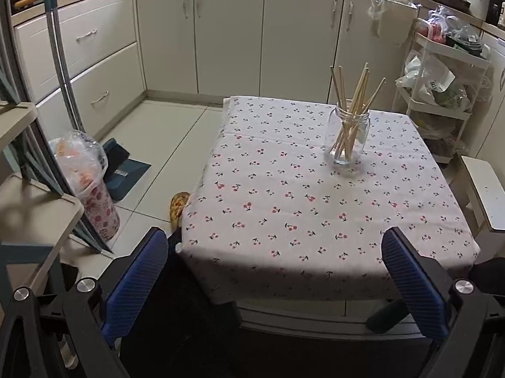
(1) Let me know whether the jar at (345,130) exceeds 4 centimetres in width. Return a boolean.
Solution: true
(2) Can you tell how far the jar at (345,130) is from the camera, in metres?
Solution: 0.498 metres
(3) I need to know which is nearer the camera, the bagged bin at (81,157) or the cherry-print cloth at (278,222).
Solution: the cherry-print cloth
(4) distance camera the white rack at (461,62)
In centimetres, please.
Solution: 93.5 centimetres
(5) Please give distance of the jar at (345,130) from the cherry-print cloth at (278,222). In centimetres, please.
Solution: 21.8 centimetres
